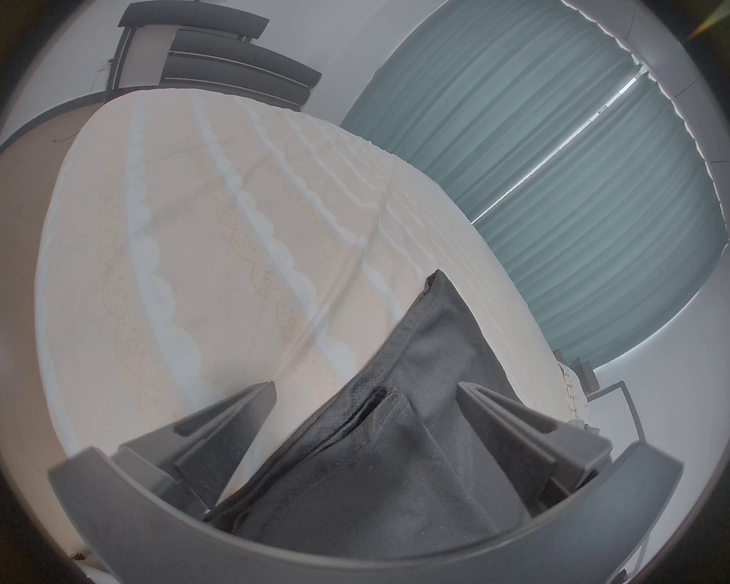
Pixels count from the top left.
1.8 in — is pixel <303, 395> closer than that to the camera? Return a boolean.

false

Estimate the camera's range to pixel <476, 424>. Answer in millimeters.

I'd say 70 mm.

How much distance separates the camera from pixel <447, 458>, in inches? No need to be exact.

It's 5 in away.

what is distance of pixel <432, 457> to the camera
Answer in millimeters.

The camera is 106 mm from pixel <432, 457>.

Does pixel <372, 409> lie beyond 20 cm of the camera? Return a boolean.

false

